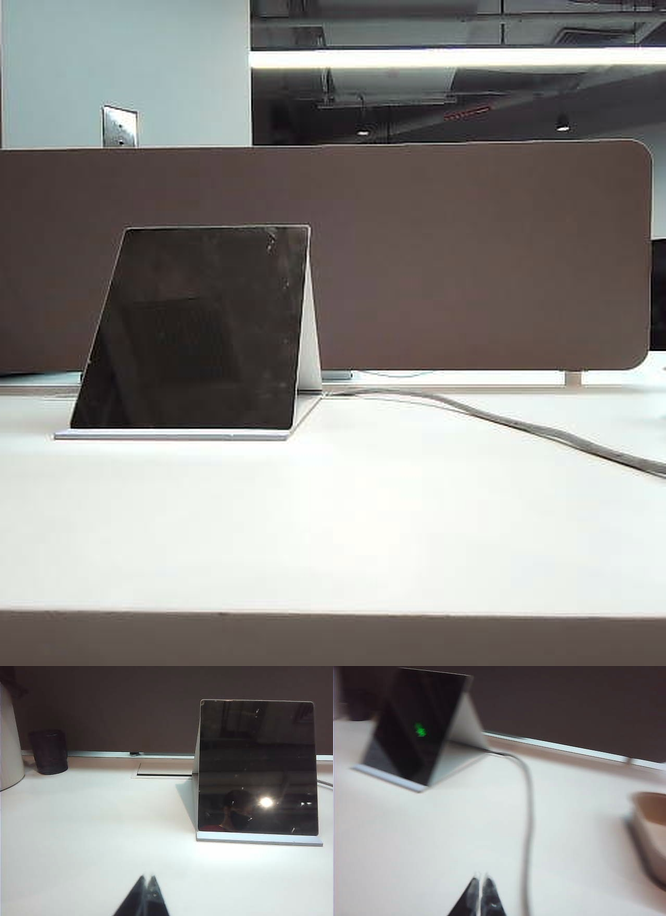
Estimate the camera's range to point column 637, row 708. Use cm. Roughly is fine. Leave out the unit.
57
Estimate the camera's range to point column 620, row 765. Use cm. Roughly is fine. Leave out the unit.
62
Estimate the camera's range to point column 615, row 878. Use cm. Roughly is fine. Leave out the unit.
30
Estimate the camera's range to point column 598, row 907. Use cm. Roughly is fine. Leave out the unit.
26
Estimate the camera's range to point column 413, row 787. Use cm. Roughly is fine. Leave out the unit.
46
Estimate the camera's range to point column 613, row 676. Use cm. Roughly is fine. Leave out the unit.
56
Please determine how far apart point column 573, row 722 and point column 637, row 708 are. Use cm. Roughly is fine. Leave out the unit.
16
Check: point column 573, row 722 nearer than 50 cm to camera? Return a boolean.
False
